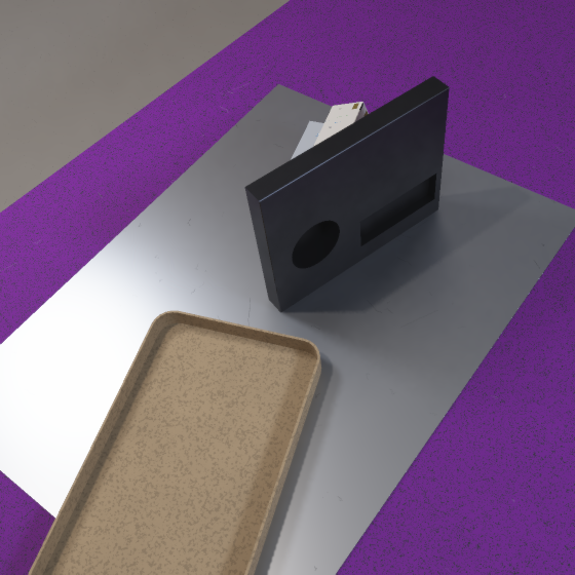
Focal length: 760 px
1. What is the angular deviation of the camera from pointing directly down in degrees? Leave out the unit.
36
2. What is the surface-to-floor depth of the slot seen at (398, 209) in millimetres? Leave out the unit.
9
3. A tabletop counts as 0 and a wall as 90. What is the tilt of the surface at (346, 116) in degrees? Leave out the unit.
21
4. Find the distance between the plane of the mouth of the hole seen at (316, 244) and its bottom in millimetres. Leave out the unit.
19
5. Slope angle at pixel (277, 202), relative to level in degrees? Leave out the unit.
90
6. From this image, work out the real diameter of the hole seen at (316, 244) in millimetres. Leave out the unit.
54
